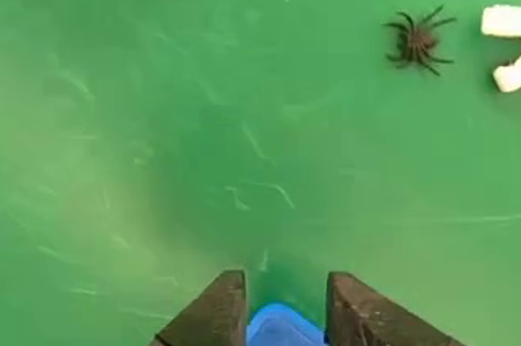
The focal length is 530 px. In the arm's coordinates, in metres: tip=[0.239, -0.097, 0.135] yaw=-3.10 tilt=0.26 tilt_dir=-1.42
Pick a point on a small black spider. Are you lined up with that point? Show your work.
Small black spider: pixel (418, 39)
Going straight down, the gripper lands at: (280, 221)
Error right in the image ≈ 0.063 m
Error up in the image ≈ 0.084 m
Image right, in the arm's axes = (cos(yaw), sin(yaw)) = (cos(-3.10), sin(-3.10)) = (-0.999, -0.042)
Image up, in the arm's axes = (-sin(yaw), cos(yaw)) = (0.042, -0.999)
Move = error right × image right + error up × image up = 0.063 × (-0.999, -0.042) + 0.084 × (0.042, -0.999) = (-0.059, -0.087) m
Target = tip + move = (0.239, -0.097) + (-0.059, -0.087) = (0.180, -0.184) m
Length of the move = √((-0.059)² + (-0.087)²) = 0.105 m
Lined up (within 0.02 m)? 0.105 ≥ 0.02, so no
